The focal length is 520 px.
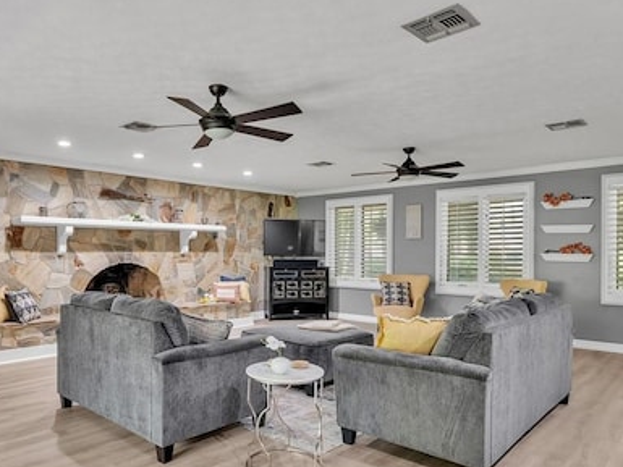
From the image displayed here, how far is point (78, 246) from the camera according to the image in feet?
21.9

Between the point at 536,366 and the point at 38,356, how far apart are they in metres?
5.14

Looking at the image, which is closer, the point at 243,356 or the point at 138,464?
the point at 138,464

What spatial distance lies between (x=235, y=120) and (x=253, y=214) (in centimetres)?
576

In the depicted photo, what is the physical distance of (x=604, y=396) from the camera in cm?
486

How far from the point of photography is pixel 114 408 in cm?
336

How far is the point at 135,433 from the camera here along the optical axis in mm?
3328

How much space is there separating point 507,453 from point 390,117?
112 inches

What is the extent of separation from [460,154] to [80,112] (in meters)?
4.39

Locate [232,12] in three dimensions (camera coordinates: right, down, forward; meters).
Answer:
(-0.41, -1.11, 2.61)

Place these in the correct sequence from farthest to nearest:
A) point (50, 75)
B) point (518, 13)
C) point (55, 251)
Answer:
point (55, 251), point (50, 75), point (518, 13)

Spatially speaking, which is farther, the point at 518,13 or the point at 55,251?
the point at 55,251

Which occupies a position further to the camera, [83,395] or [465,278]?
[465,278]

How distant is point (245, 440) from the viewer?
3.39 m

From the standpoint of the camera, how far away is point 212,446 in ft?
10.7

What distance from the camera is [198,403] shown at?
3.20m

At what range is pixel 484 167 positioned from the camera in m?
7.49

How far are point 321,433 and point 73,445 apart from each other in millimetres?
1624

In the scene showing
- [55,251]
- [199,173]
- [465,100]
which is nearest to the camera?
[465,100]

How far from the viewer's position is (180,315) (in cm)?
324

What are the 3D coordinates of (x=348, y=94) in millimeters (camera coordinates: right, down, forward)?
(267, -1060, 4062)

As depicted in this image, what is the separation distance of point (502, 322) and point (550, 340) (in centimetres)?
114

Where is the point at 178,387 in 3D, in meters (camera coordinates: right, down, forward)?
(-0.82, 0.95, 3.07)
